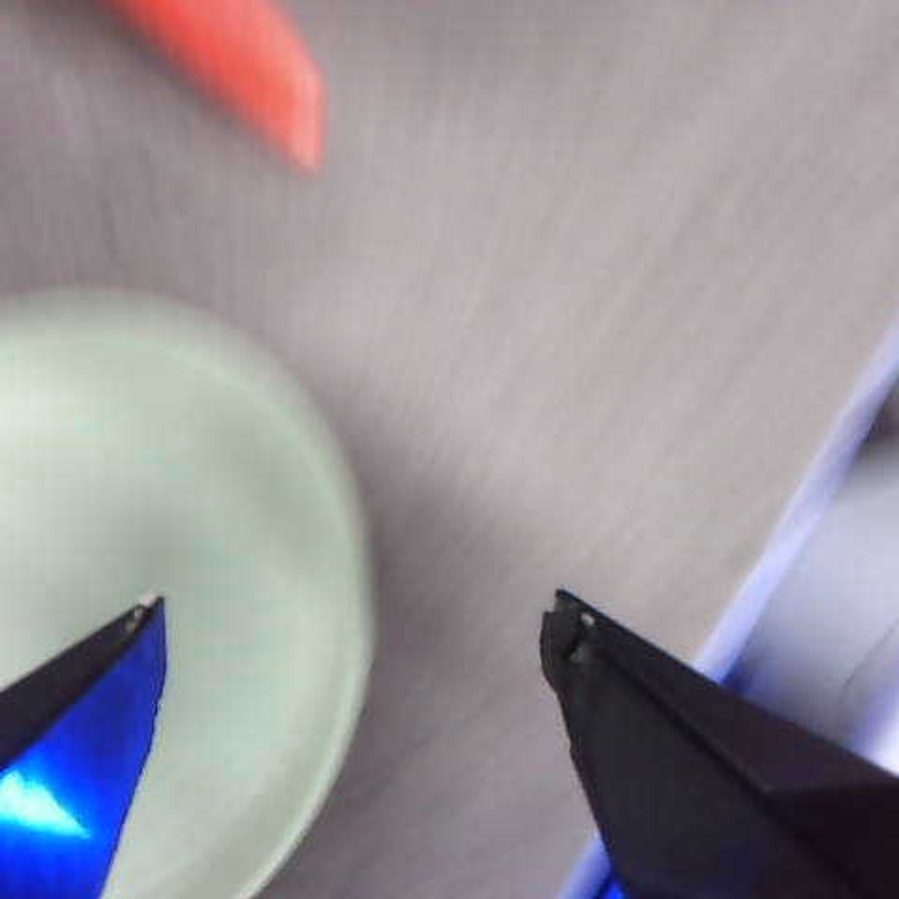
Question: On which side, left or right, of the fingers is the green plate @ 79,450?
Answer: Left.

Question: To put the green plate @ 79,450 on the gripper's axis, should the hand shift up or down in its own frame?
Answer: Down.

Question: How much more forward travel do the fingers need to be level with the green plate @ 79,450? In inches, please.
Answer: Around 6.4 inches.

